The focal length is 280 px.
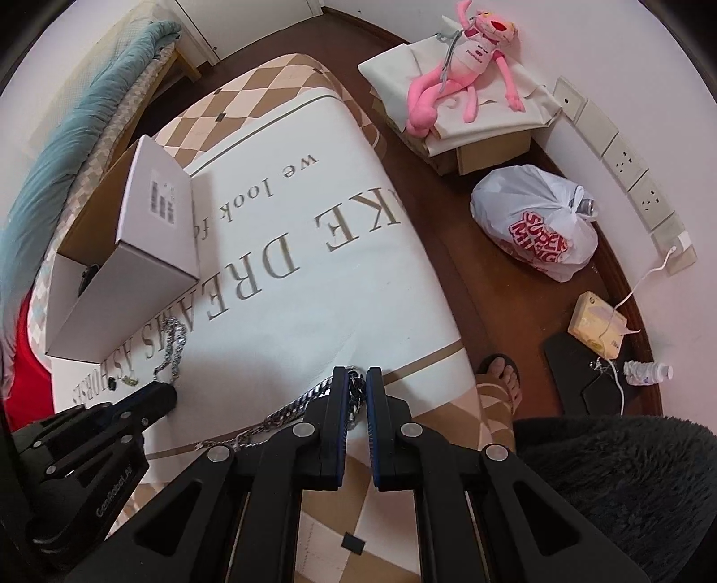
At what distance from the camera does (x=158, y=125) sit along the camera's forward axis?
1187 mm

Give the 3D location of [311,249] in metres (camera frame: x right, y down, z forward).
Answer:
(-0.026, -0.032, 0.156)

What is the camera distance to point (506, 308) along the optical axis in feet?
1.78

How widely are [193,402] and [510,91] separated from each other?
733 millimetres

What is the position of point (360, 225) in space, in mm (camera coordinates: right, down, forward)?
(2, -45, 153)

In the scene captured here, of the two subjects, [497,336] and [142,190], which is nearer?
[142,190]

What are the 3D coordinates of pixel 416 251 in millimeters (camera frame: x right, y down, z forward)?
(33, -29, 146)

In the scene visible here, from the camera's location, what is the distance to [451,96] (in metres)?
0.48

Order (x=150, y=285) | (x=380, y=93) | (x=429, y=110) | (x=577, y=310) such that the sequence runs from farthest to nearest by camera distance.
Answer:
(x=380, y=93) → (x=577, y=310) → (x=429, y=110) → (x=150, y=285)

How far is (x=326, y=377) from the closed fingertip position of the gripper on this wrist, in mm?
18

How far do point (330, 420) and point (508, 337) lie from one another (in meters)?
0.56

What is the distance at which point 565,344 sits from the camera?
47.1 cm

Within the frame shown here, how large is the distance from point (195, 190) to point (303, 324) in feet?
0.55

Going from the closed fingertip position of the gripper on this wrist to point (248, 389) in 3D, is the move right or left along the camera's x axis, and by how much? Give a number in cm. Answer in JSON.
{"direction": "left", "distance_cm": 6.4}

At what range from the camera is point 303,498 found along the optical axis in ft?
0.41

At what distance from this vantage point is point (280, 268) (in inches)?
6.23

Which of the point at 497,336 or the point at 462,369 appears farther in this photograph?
the point at 497,336

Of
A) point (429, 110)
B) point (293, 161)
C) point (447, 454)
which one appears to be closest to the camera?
point (447, 454)

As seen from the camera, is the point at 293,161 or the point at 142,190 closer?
the point at 142,190

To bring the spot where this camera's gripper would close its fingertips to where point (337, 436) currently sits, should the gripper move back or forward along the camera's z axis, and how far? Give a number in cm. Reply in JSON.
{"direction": "back", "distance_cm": 5.1}

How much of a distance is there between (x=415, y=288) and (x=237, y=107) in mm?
275

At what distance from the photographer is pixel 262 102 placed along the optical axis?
21.3cm

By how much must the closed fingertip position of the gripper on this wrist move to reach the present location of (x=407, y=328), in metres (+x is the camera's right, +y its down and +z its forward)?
(0.024, -0.025, 0.006)

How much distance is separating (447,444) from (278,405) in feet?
0.33

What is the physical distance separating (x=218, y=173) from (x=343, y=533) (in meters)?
0.28

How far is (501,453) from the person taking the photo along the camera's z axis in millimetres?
62

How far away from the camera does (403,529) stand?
10.9 centimetres
